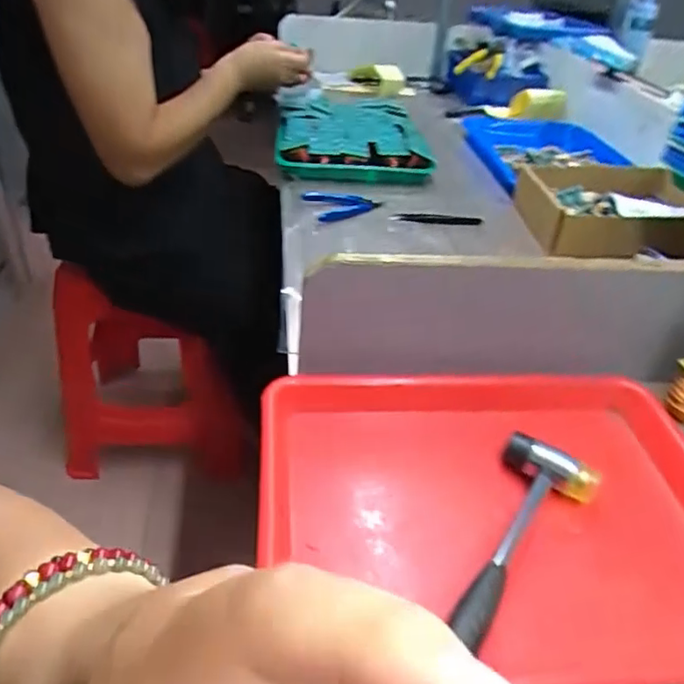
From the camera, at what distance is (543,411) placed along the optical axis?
48.9 cm

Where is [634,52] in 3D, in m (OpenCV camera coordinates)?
(0.662, -0.656, 1.290)

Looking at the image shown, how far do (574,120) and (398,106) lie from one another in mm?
417

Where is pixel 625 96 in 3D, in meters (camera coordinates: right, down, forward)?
(0.512, -0.444, 1.028)

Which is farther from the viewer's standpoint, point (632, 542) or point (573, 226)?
point (573, 226)

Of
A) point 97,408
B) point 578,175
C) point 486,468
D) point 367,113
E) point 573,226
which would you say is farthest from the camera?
point 97,408

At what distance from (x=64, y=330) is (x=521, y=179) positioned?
89.5cm

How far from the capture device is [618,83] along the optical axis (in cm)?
101.9

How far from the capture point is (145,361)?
148.7cm

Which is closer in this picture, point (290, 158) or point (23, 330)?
point (290, 158)

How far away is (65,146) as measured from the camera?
0.863 metres

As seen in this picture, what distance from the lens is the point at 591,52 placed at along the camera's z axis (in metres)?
1.135

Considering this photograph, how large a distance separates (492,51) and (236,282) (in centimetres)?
78.7

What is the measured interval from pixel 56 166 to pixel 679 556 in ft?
3.146

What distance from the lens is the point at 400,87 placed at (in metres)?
1.238

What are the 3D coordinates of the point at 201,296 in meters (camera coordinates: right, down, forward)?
(-0.251, -0.080, 1.015)

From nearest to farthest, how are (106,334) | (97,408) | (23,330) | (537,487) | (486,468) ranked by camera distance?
(537,487), (486,468), (97,408), (106,334), (23,330)

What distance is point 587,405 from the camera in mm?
484

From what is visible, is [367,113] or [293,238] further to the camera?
[367,113]

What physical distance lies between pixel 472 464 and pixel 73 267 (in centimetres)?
85.8

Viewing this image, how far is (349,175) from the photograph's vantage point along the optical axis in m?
0.867

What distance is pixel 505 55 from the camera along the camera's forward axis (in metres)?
1.221

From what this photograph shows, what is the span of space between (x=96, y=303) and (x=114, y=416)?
0.932ft
